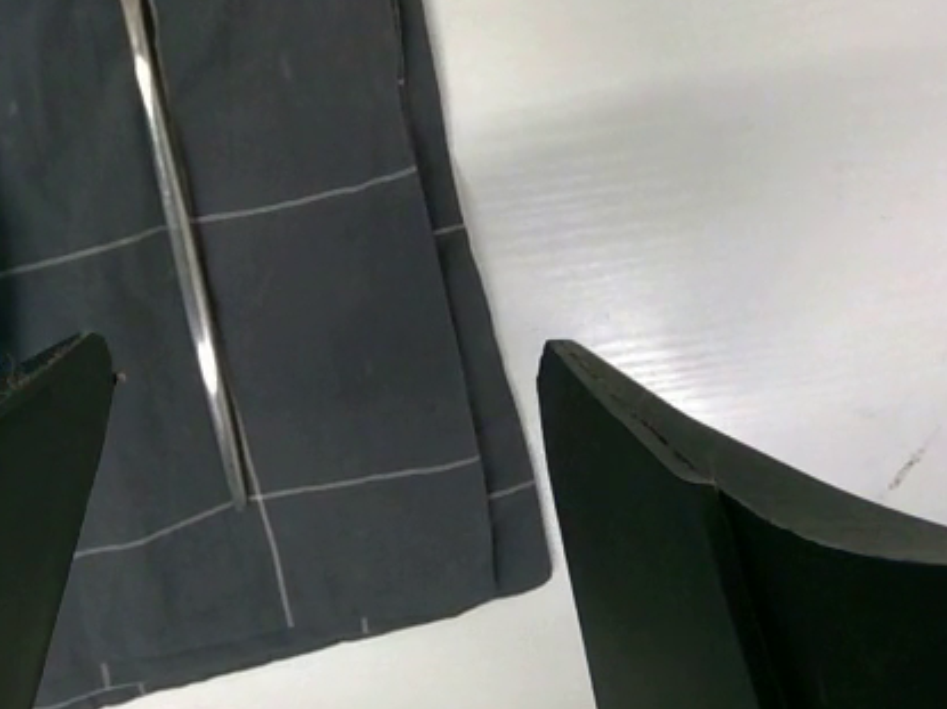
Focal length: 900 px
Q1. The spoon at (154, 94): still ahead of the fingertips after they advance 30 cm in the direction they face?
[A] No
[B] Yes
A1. [A]

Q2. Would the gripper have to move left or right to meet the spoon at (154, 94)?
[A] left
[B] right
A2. [A]

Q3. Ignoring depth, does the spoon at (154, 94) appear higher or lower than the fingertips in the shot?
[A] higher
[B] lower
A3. [A]

